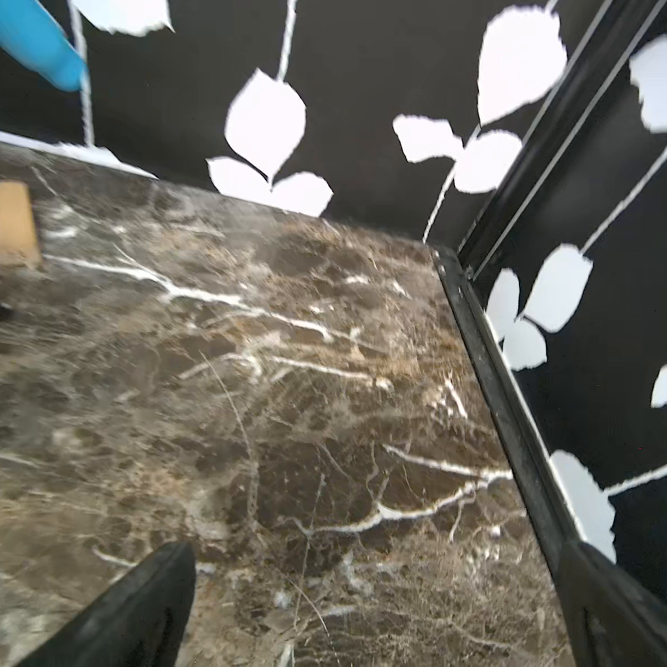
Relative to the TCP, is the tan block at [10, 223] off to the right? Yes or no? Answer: No.
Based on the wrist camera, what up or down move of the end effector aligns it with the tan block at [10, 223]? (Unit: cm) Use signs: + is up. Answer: 3.9
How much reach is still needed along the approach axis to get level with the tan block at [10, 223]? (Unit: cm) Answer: 21.7
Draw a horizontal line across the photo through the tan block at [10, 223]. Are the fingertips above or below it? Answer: Below.
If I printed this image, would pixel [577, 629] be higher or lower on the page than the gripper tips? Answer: Lower.
